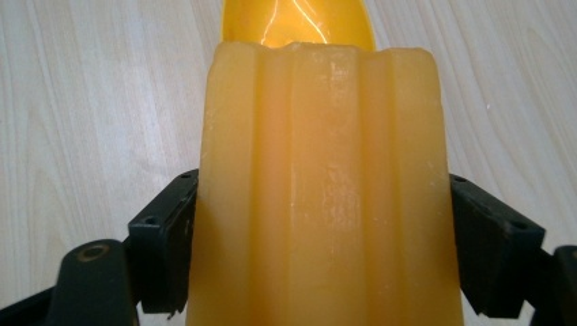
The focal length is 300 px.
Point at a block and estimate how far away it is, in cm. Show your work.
Pixel: (320, 189)
Edges: (199, 182), (448, 182)
Size in pixels = 448 − 199 = 249 px
Actual size ≈ 6.5 cm
Distance = focal length × actual size / size in pixels = 300 × 6.5 / 249 = 7.8 cm
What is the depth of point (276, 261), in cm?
7.3
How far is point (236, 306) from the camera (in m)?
0.07
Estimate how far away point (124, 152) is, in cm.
19.3
